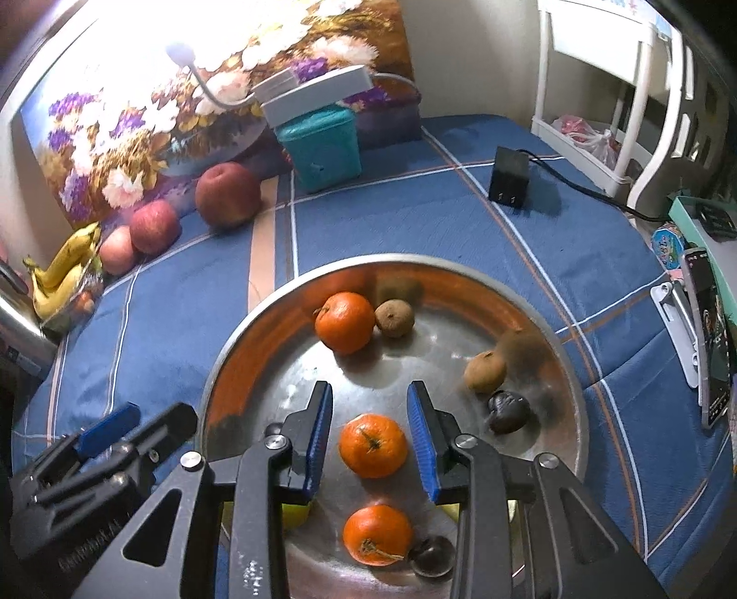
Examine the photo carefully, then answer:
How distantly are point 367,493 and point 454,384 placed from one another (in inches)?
3.47

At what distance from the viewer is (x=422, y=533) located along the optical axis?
0.420 feet

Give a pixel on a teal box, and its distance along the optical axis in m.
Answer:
(322, 149), 0.253 m

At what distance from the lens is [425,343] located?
7.45 inches

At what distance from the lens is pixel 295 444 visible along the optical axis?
0.079 meters

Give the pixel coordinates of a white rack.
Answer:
[612, 92]

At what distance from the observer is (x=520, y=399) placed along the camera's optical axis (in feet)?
0.463

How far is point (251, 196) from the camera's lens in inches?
10.67

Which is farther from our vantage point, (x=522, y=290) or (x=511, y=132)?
(x=511, y=132)

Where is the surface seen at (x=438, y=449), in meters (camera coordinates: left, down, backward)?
(-0.021, 0.039, -0.076)

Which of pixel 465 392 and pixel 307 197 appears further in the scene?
pixel 307 197

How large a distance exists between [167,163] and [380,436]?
0.411m

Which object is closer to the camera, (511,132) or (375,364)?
(375,364)

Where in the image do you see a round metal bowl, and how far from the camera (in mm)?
(570, 396), 125 mm

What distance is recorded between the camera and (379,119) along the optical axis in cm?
30.5

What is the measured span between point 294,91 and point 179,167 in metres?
0.200

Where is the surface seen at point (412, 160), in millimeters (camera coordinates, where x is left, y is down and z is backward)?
(-55, -192, -306)

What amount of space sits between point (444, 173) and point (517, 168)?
89mm

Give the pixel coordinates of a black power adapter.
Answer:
[508, 179]

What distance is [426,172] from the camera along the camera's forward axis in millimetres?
289

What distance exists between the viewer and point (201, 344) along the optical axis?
0.698 ft
